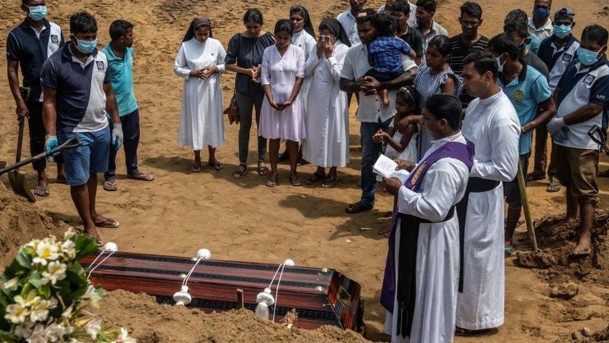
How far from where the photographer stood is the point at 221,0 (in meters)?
15.3

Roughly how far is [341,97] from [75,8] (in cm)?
853

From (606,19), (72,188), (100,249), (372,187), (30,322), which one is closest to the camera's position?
(30,322)

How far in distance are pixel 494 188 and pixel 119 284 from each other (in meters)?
2.66

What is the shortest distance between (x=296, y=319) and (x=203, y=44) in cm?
500

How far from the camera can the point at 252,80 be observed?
28.1ft

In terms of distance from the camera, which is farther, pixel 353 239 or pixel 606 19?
pixel 606 19

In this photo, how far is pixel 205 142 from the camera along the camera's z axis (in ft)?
29.5

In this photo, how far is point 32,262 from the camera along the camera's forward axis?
2.87 metres

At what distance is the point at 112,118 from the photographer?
7.06 m

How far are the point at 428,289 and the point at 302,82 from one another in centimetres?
422

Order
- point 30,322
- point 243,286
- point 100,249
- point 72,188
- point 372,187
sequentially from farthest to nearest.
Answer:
point 372,187, point 72,188, point 100,249, point 243,286, point 30,322

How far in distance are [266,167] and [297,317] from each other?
4688 mm

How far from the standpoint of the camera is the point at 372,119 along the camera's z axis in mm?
7562

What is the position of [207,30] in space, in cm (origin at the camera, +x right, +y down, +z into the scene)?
(-114, -165, 860)

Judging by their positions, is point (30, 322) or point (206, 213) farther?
point (206, 213)

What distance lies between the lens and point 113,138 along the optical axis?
7109mm

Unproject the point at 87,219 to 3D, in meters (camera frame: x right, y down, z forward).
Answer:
(-1.98, 0.44, 6.71)

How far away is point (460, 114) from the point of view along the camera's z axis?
4.67 m

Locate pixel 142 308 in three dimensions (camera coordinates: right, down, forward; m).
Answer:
(-0.92, 0.78, 4.16)

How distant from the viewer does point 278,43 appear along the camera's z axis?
8.17 m

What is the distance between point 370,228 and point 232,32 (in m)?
7.76

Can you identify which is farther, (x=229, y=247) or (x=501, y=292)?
(x=229, y=247)
